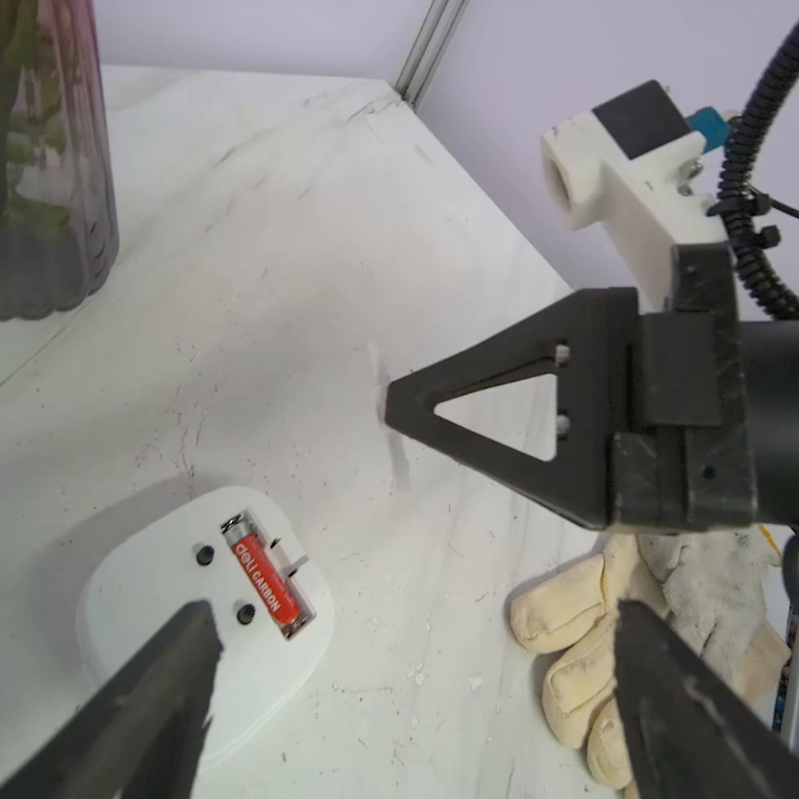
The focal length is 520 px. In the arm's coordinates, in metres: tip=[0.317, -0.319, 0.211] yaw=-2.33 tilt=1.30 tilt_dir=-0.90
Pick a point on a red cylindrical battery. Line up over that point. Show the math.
Red cylindrical battery: pixel (268, 575)
Spot straight below the gripper: (216, 782)
Error right in the image ≈ -0.003 m
Error up in the image ≈ 0.067 m
Image right, in the arm's axes = (cos(yaw), sin(yaw)) = (cos(-2.33), sin(-2.33)) = (-0.688, -0.725)
Image up, in the arm's axes = (-sin(yaw), cos(yaw)) = (0.725, -0.688)
Move = error right * image right + error up * image up = -0.003 * (-0.688, -0.725) + 0.067 * (0.725, -0.688) = (0.051, -0.044) m
New position = tip + move = (0.317, -0.319) + (0.051, -0.044) = (0.368, -0.363) m
Distance to move = sqrt(0.051^2 + (-0.044)^2) = 0.067 m
Lined up before the move (within 0.02 m)? 0.067 >= 0.02, so no
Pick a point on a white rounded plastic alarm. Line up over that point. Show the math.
White rounded plastic alarm: pixel (143, 595)
Spot straight below the gripper: (216, 782)
Error right in the image ≈ -0.050 m
Error up in the image ≈ 0.049 m
Image right, in the arm's axes = (cos(yaw), sin(yaw)) = (cos(-2.33), sin(-2.33)) = (-0.688, -0.725)
Image up, in the arm's axes = (-sin(yaw), cos(yaw)) = (0.725, -0.688)
Move = error right * image right + error up * image up = -0.050 * (-0.688, -0.725) + 0.049 * (0.725, -0.688) = (0.070, 0.003) m
New position = tip + move = (0.317, -0.319) + (0.070, 0.003) = (0.387, -0.316) m
Distance to move = sqrt(0.070^2 + 0.003^2) = 0.070 m
Lined up before the move (within 0.02 m)? 0.070 >= 0.02, so no
